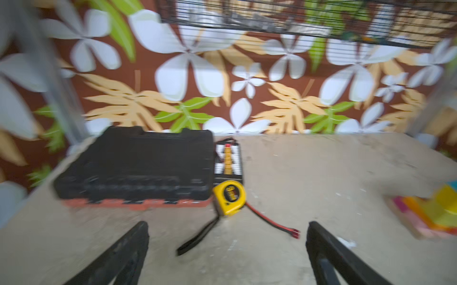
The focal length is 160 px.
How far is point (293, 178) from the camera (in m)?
0.391
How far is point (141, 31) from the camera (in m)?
0.378
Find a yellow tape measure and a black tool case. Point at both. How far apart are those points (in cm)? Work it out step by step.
Yellow tape measure: at (229, 191), depth ≈ 31.2 cm
Black tool case: at (137, 165), depth ≈ 30.5 cm
Difference across the image ≈ 18.2 cm
Depth difference = 31.2 - 30.5 = 0.7 cm
Total distance = √(difference across the image² + depth difference²) = √(18.2² + 0.7²) = 18.2 cm
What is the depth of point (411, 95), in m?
0.578
